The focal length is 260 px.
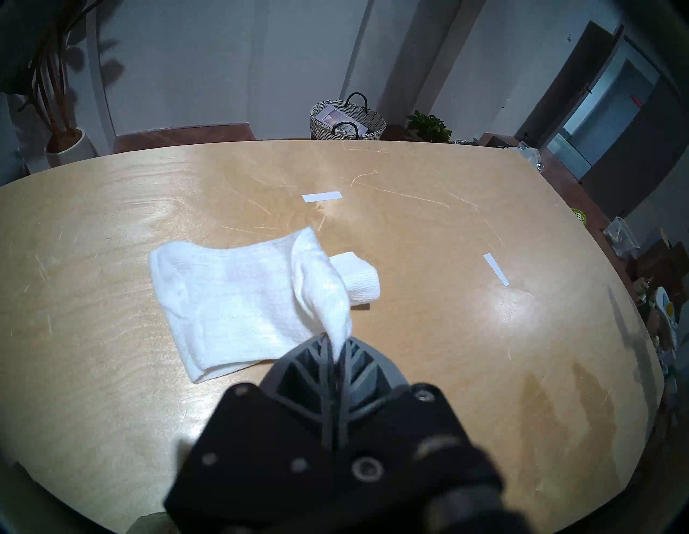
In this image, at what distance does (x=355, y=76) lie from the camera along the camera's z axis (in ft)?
5.358

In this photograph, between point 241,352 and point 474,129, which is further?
point 474,129

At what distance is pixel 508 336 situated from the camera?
248 millimetres

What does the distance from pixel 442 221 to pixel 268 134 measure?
1.575m

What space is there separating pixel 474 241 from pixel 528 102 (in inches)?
139.36

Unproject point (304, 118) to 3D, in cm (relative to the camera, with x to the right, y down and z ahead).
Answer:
(-21.9, -92.2, 157.3)

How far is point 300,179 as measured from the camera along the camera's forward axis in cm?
28.6

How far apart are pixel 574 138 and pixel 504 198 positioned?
245.81 inches

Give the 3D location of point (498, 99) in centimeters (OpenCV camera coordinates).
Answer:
(140.6, -146.8, 204.5)

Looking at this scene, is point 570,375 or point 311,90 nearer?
point 570,375

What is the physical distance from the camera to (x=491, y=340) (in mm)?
239

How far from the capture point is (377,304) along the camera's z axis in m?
0.226

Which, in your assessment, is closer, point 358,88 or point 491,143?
point 358,88

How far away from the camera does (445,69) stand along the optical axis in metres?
1.664

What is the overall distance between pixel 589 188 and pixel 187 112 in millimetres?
4729

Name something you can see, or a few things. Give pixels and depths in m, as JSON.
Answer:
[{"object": "white sock", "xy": [238, 298], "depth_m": 0.188}]

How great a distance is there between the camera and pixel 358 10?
1.120 m

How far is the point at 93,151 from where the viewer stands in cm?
105.8
